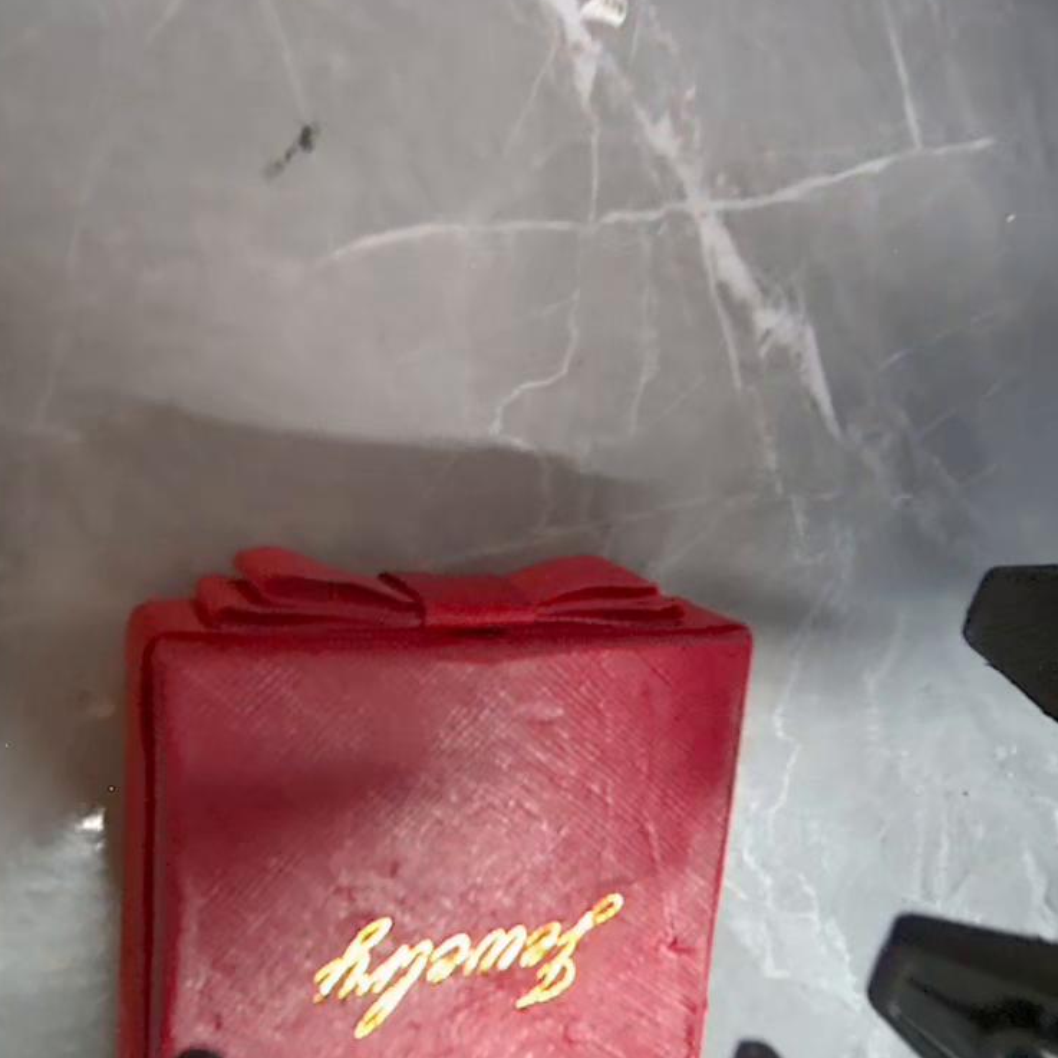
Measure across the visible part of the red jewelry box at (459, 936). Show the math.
Actual size ≈ 8.3 cm
Edges: (124, 929), (710, 942)
Apparent size = √((710 - 124)² + (942 - 929)²) = 586 px
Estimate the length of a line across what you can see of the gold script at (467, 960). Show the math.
Actual size ≈ 3.8 cm
Edges: (317, 988), (582, 940)
Apparent size = √((582 - 317)² + (988 - 940)²) = 269 px
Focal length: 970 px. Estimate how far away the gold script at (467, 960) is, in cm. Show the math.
Distance from the camera = focal length × actual size / apparent size = 970 × 3.8 / 269 = 13.7 cm
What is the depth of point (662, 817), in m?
0.14
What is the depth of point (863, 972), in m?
0.22
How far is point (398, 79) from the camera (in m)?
0.14
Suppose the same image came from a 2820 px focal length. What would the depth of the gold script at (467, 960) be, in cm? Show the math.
Distance from the camera = focal length × actual size / apparent size = 2820 × 3.8 / 269 = 39.8 cm
